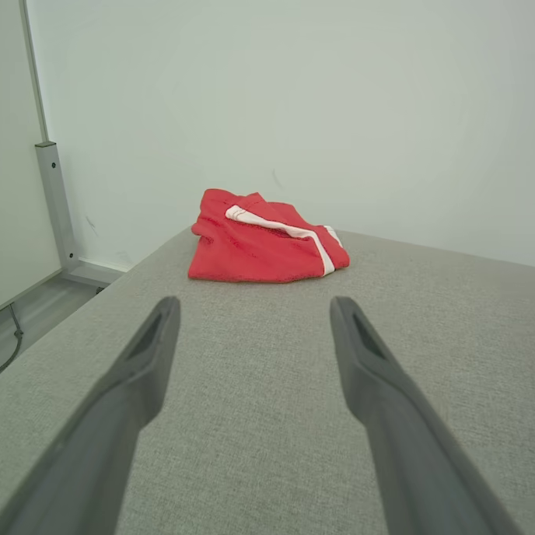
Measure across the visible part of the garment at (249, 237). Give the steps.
True size ≈ 17.1 cm
Endpoints: (192, 232), (342, 247)
Apparent size = √((342 - 192)² + (247 - 232)²) = 151 px
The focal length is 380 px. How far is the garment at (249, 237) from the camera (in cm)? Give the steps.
Distance = focal length × true size / apparent size = 380 × 17.1 / 151 = 43.0 cm
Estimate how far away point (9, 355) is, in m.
0.77
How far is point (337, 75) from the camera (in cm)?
61.8
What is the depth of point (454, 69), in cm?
56.5
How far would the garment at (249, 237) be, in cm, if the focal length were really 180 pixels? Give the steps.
Distance = focal length × true size / apparent size = 180 × 17.1 / 151 = 20.4 cm
